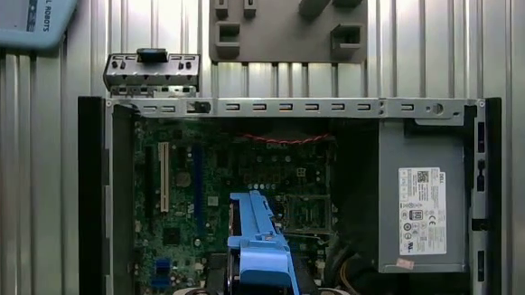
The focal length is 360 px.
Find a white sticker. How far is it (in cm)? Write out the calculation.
Pixel: (421, 185)
Edge pixels: (422, 168), (422, 254)
Apparent size = 254 - 168 = 86 px
Physical size ~ 7.7 cm
Depth = focal length * physical size / apparent size = 360 * 7.7 / 86 = 32.2 cm
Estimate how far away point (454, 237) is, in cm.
31.6
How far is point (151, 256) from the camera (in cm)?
45.0
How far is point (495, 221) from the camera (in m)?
0.304
